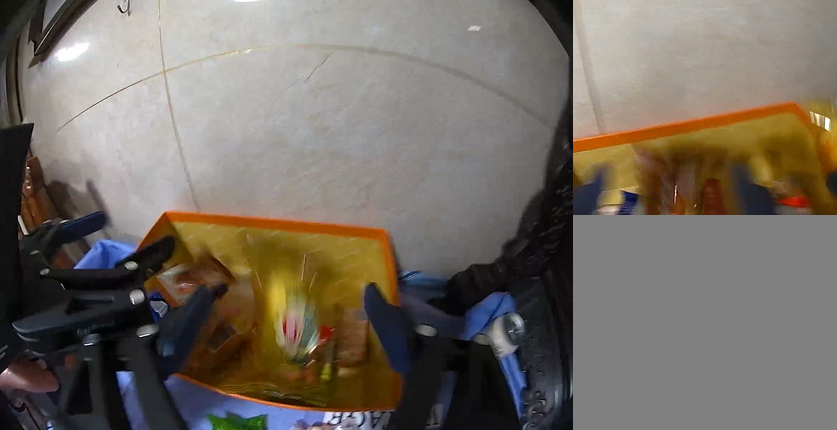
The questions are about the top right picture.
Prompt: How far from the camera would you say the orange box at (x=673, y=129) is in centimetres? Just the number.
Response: 27.6

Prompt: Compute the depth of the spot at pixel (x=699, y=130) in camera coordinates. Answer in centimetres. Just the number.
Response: 29.3

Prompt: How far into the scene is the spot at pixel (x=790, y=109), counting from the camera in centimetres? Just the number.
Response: 33.2

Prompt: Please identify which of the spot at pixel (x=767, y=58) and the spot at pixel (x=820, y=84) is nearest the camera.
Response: spot at pixel (x=767, y=58)

